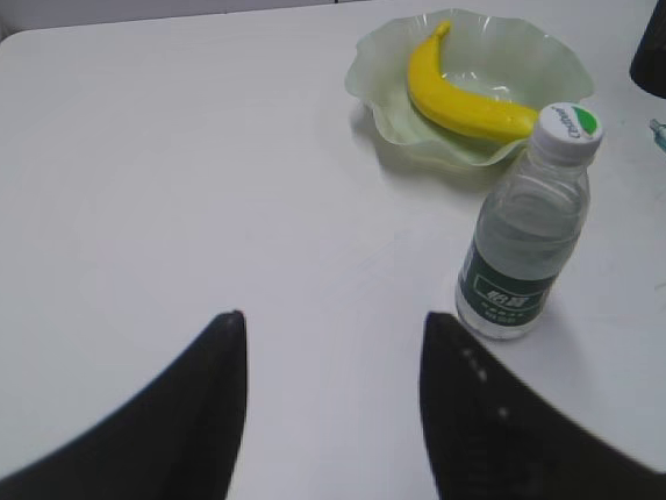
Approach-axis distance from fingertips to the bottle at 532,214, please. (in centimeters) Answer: 17.8 cm
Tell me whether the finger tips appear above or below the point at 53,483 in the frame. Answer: above
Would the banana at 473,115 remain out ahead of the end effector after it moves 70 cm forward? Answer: no
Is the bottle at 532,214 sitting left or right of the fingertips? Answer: right
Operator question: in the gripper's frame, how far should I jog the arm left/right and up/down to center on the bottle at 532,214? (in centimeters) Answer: 10.7 cm to the right and 3.9 cm down
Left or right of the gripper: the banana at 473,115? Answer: right
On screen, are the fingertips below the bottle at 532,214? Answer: yes
